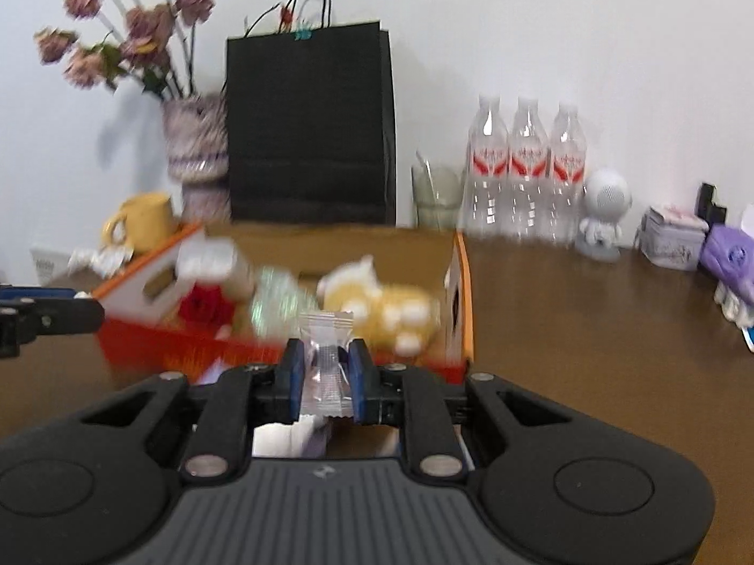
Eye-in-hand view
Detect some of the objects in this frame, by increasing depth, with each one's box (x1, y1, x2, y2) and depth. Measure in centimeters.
orange cardboard box: [94, 224, 473, 383]; 30.4 cm
yellow plush toy: [317, 256, 440, 357]; 33.8 cm
red rose: [179, 284, 235, 327]; 38.5 cm
white mini fan: [575, 168, 632, 261]; 48.9 cm
clear plastic bottle: [540, 103, 587, 245]; 50.4 cm
clear plastic bottle: [501, 98, 548, 239]; 52.6 cm
clear plastic bottle: [464, 95, 509, 236]; 54.6 cm
black paper bag: [226, 22, 396, 224]; 56.7 cm
yellow mug: [102, 192, 177, 254]; 61.2 cm
flower vase: [163, 92, 230, 222]; 62.1 cm

